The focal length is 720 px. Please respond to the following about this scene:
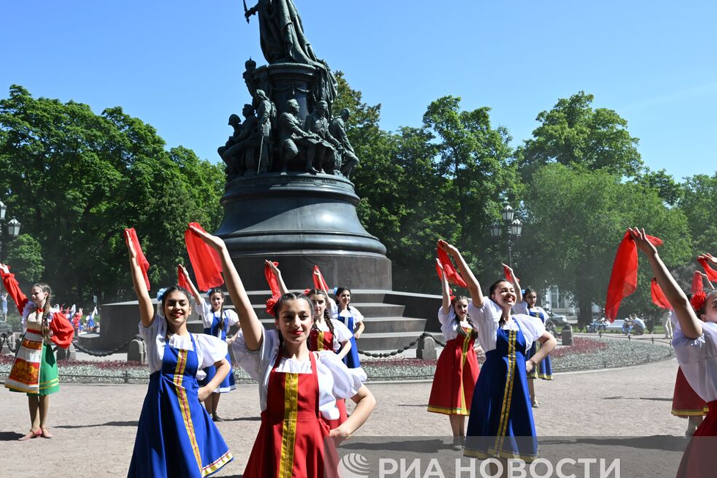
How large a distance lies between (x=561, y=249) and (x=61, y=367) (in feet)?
125

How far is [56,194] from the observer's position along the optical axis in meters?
46.8

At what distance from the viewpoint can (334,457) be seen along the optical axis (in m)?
3.71

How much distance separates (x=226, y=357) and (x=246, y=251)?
1684cm

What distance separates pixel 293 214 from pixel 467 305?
14.1m

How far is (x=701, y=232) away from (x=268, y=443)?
6419 cm

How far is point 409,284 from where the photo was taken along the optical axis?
47.6 m

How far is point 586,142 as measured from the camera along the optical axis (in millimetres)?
58268

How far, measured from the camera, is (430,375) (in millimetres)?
16152

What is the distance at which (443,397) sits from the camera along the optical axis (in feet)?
30.2

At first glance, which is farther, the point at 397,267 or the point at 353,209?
the point at 397,267

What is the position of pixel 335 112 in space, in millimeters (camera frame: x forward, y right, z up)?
(49925, -1638, 8661)

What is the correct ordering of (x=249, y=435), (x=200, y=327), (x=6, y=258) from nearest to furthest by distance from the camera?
(x=249, y=435), (x=200, y=327), (x=6, y=258)

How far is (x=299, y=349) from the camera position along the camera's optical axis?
384 cm

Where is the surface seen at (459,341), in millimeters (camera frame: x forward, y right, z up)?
(9380, 1292, -1327)

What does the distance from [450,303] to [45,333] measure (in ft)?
18.2

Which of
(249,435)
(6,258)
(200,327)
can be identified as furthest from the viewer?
(6,258)

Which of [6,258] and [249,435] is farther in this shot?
[6,258]

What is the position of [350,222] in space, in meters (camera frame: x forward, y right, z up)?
(24.43, -0.28, 0.54)

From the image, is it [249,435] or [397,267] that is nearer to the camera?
[249,435]

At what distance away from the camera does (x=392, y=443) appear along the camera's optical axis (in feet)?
29.5

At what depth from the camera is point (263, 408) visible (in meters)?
3.93

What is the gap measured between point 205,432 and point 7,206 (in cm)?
4699
